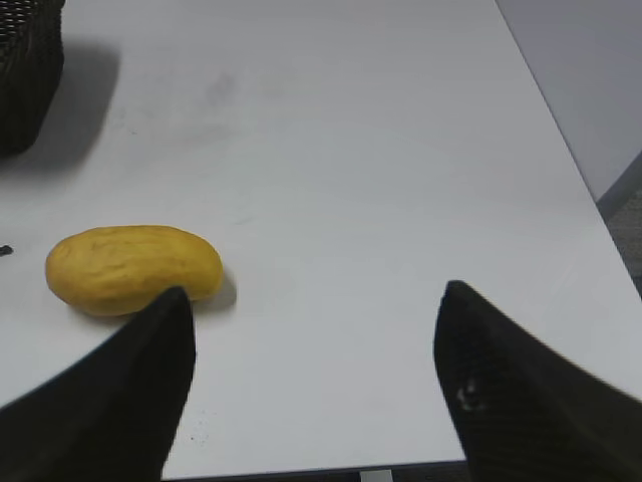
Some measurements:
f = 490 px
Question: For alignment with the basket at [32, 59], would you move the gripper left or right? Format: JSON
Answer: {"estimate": "left"}

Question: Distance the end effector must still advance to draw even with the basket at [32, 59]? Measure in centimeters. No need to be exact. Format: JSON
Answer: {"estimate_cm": 29}

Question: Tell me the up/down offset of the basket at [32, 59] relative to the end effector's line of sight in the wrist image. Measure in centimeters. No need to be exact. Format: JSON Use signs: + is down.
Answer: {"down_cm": -3}

